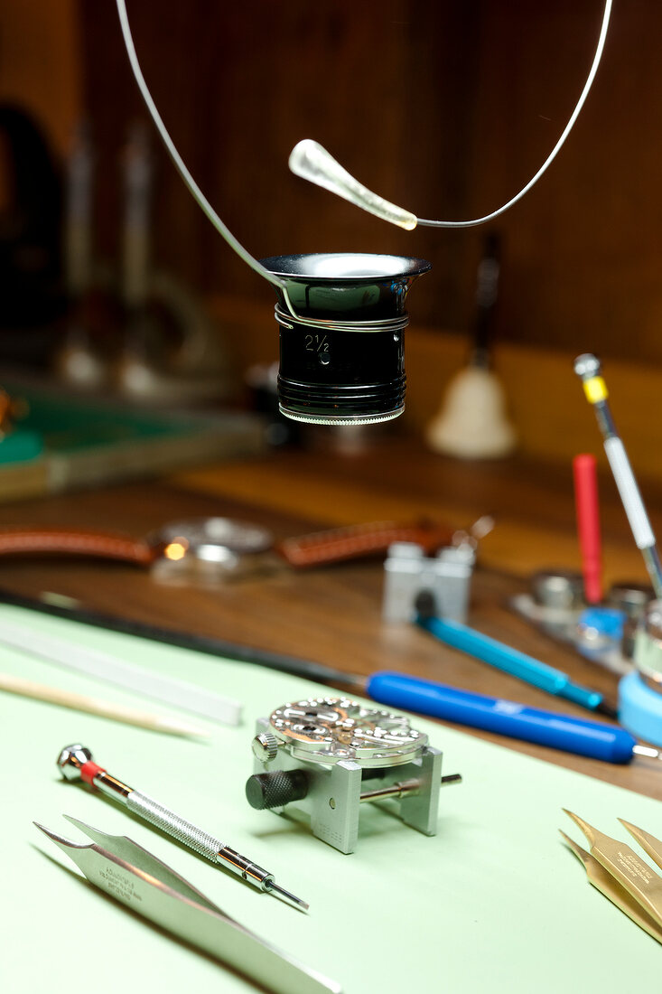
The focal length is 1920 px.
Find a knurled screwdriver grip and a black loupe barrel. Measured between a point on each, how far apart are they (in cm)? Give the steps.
Knurled screwdriver grip: pixel (167, 821), depth ≈ 38.1 cm
Black loupe barrel: pixel (342, 336), depth ≈ 36.9 cm
Gap in the image plane ≈ 10.1 cm
Depth gap = 38.1 − 36.9 = 1.2 cm
Straight-line distance = √(gap in the image plane² + depth gap²) = √(10.1² + 1.2²) = 10.2 cm
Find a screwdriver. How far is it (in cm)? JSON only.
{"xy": [507, 717], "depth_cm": 43.8}
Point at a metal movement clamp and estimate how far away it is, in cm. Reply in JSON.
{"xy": [343, 766], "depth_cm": 37.5}
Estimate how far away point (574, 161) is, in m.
0.769
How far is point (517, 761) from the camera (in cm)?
42.8
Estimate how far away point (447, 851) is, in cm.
38.6
